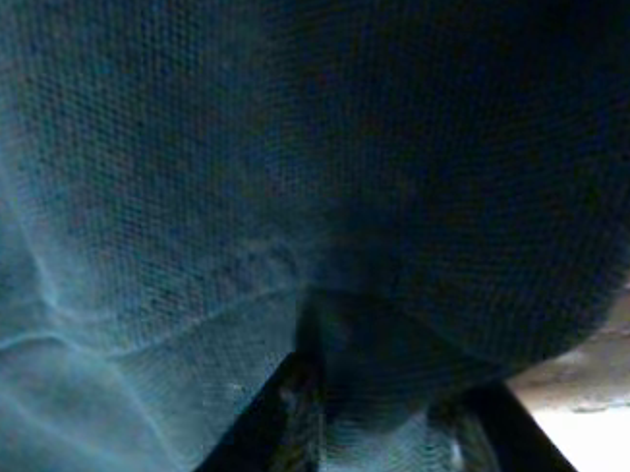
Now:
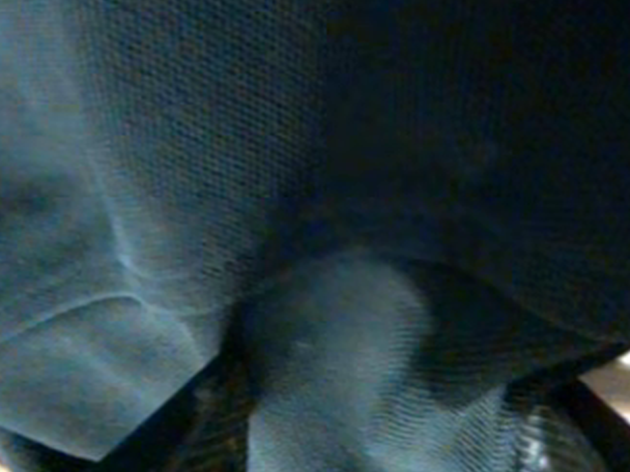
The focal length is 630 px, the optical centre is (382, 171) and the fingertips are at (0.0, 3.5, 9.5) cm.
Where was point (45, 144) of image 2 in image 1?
out of view
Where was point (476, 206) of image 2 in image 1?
[396, 239]
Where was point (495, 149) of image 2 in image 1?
[412, 185]
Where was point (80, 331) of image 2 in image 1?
[1, 375]
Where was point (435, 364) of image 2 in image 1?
[365, 394]
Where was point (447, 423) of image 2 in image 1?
[375, 447]
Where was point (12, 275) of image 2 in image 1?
out of view
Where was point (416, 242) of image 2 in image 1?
[341, 276]
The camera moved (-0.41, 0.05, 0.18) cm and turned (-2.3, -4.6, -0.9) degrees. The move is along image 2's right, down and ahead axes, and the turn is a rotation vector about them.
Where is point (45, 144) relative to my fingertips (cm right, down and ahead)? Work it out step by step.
Match in image 1: out of view, so can't triangulate
Estimated depth ≈ 11.4 cm
Right of the camera = (x − centre x) × depth / focal length = (45 − 382) × 11.4 / 630 = -6.1 cm
Down from the camera = (y − centre y) × depth / focal length = (144 − 171) × 11.4 / 630 = -0.5 cm
Offset = (right, down, depth) − fingertips = (-6.1, -0.5, 11.4) − (0.0, 3.5, 9.5) = (-6.1, -4.0, 1.9) cm
If I closed now, would that point be between the fingertips? no
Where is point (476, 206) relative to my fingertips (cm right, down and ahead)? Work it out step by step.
Match in image 1: (396, 239)
Lens distortion: small
Without the rotation = (396, 239) rotated by (2.3, 4.6, 0.9) degrees = (446, 214)
Parallax in x = 446 − 476 = -30 px
Pixels from centre = 446 − 382 = 64 px
Depth = (focal length × move right − pixels from centre × move ahead) / parallax = (630 × (-0.41) − 64 × 0.18) / (-30) = (-258.3 − 11.52) / (-30) = -269.82 / (-30) = 9.0 cm
Right of the camera = (x − centre x) × depth / focal length = (476 − 382) × 9.0 / 630 = 1.3 cm
Down from the camera = (y − centre y) × depth / focal length = (206 − 171) × 9.0 / 630 = 0.5 cm
Offset = (right, down, depth) − fingertips = (1.3, 0.5, 9.0) − (0.0, 3.5, 9.5) = (1.3, -3.0, -0.5) cm
If I closed now, would that point be between the fingertips? no
